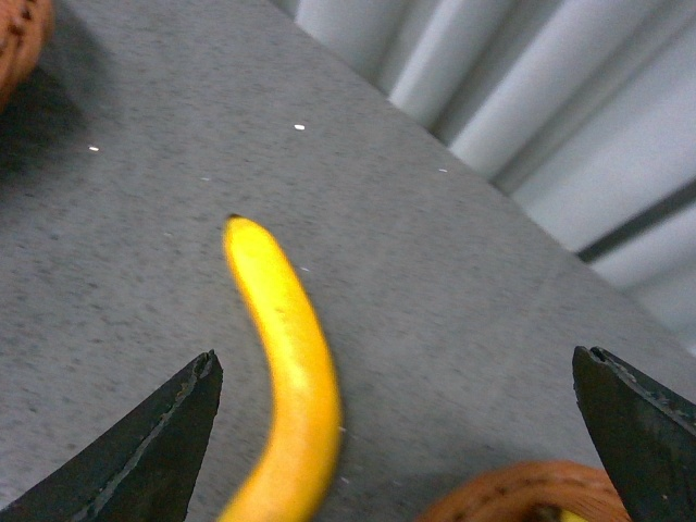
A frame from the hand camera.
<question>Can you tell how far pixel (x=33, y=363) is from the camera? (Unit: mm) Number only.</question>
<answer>222</answer>
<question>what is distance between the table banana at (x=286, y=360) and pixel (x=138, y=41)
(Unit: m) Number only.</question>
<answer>0.295</answer>
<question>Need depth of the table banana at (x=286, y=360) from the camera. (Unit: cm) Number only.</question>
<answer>23.0</answer>
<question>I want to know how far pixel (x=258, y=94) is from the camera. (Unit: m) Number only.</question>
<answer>0.365</answer>
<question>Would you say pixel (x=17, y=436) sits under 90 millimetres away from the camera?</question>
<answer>No</answer>
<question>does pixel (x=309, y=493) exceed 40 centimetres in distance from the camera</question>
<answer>No</answer>
